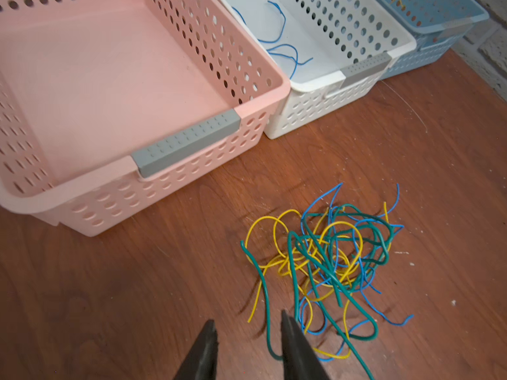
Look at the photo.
Measured only along the gripper's pointing direction, how far away from the fingertips is the pink basket at pixel x=113, y=205, in mm? Answer: 86 mm
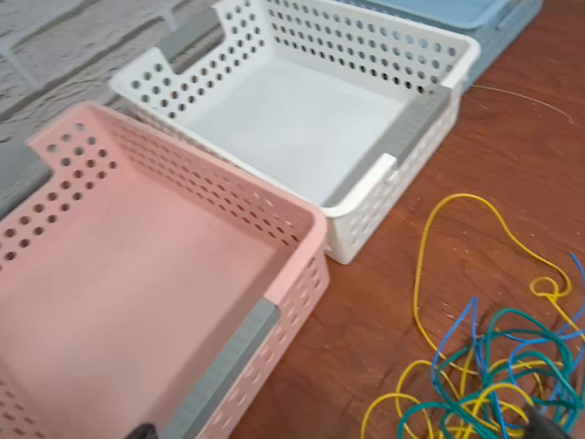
Measured only along the gripper's pointing direction, how far away from the fingertips is the pink basket at pixel x=317, y=224, in mm? Answer: 148 mm
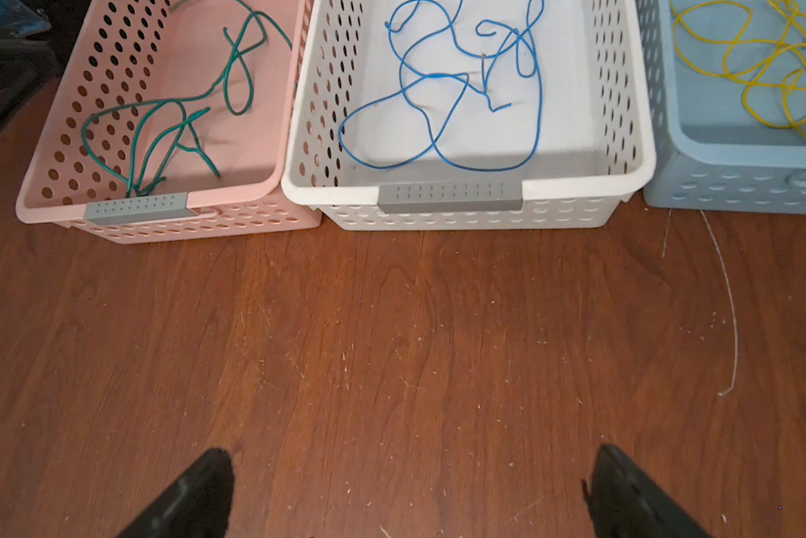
Measured only along the gripper's pointing direction, how far away from the fingertips is the blue basket at pixel x=742, y=198, in mm? Answer: 163 mm
